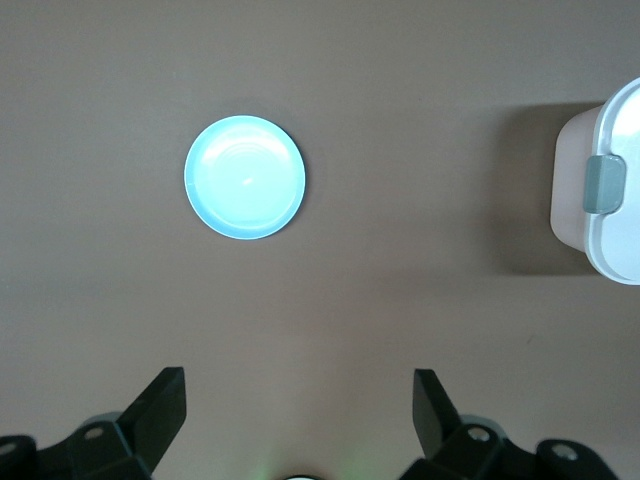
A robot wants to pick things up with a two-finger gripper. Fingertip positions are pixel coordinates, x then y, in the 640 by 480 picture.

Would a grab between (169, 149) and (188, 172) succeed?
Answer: No

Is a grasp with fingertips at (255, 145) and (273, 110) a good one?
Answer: Yes

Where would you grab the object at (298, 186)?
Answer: [[206, 119], [225, 145]]

